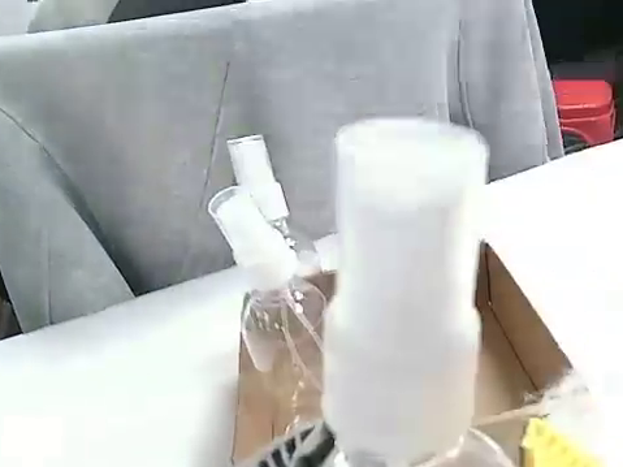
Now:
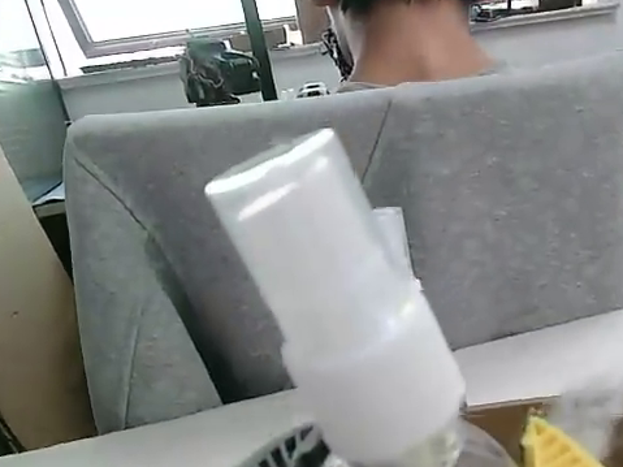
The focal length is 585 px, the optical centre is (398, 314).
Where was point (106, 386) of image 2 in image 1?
[23, 279]
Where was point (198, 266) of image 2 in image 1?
[90, 169]
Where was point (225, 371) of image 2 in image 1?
[125, 257]
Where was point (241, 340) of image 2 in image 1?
[137, 231]
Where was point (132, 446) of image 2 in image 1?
[58, 323]
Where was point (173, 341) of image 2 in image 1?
[78, 236]
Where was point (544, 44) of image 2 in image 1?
out of view
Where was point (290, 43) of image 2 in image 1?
out of view
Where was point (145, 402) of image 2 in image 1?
[61, 289]
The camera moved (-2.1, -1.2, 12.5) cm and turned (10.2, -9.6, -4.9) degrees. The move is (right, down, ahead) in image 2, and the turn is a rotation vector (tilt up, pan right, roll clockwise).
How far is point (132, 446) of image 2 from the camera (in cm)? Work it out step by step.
Match in image 1: (58, 323)
Lens distortion: small
Without the rotation = (58, 323) rotated by (-10.2, 9.6, 4.9) degrees = (171, 400)
Shift in y = 400 − 446 = -46 px
Pixels from centre = 400 − 314 = 86 px
Depth = (focal length × move down − pixels from centre × move ahead) ÷ shift = (585 × (-1.2) − 86 × 12.5) ÷ (-46) = (-702 − 1075) ÷ (-46) = -1777 ÷ (-46) = 38.6 cm
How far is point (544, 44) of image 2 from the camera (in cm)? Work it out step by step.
Match in image 1: out of view, so can't triangulate
Estimated depth ≈ 215.5 cm
